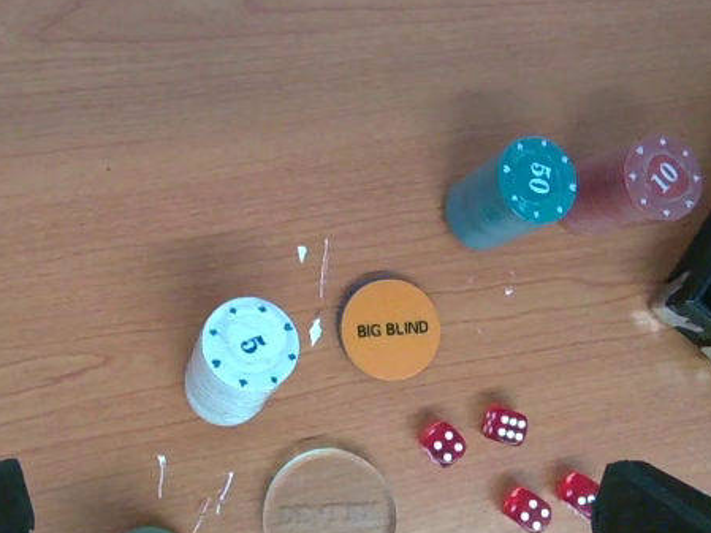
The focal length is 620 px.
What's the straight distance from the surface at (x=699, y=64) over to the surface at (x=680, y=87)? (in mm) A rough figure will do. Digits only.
20
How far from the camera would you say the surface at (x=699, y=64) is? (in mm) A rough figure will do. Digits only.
363
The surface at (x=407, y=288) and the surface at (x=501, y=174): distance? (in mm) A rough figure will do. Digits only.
72
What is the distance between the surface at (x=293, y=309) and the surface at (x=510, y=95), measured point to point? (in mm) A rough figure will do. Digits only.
164
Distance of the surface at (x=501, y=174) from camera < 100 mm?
no
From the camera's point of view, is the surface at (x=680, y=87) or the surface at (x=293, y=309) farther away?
surface at (x=680, y=87)
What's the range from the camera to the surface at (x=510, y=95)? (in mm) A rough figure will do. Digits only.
339
